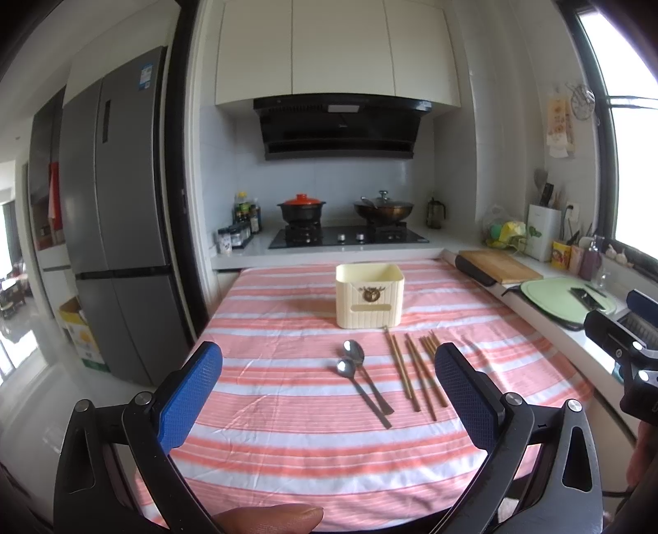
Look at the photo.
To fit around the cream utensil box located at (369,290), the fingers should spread 15.5 centimeters.
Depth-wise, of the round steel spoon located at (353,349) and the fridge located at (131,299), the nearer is the round steel spoon.
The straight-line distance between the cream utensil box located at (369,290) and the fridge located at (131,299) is 115.7 centimeters.
